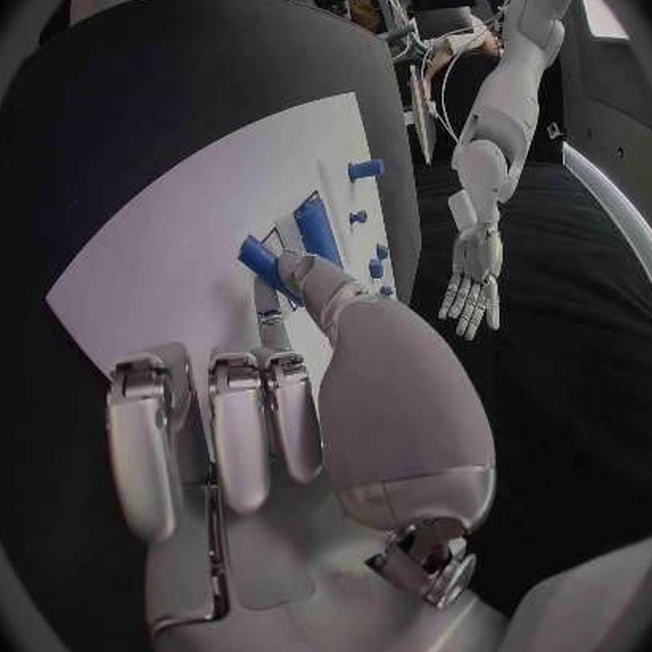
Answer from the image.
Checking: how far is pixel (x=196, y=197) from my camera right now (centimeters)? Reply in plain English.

From the lens, pixel (x=196, y=197) is about 11.6cm away.

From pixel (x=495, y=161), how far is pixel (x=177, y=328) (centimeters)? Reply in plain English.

Taking depth into account, pixel (x=495, y=161) and pixel (x=177, y=328) are 40.9cm apart.

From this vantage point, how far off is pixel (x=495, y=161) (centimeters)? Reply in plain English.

From the viewpoint of this photo, pixel (x=495, y=161) is 22.2cm away.

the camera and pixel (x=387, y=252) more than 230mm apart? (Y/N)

Y

